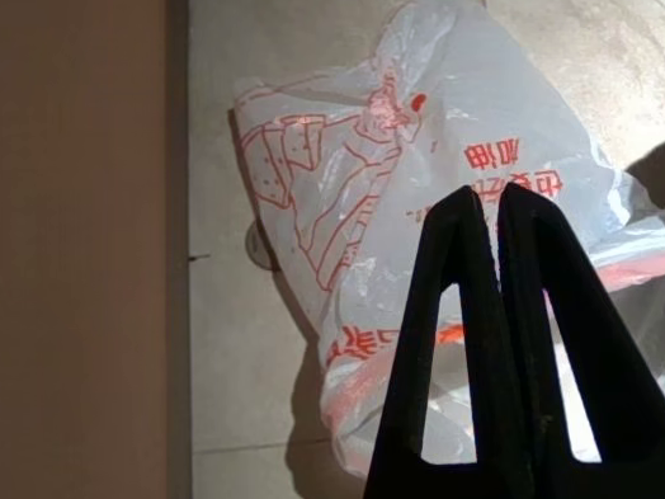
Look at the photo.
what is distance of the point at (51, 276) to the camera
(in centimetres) 39.2 centimetres
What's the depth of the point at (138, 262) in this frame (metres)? 0.567 metres
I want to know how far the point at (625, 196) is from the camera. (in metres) 0.649 metres
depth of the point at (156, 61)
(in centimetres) 69.0 centimetres
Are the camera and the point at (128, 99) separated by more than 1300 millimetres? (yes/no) No
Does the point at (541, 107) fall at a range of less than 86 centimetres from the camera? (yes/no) Yes
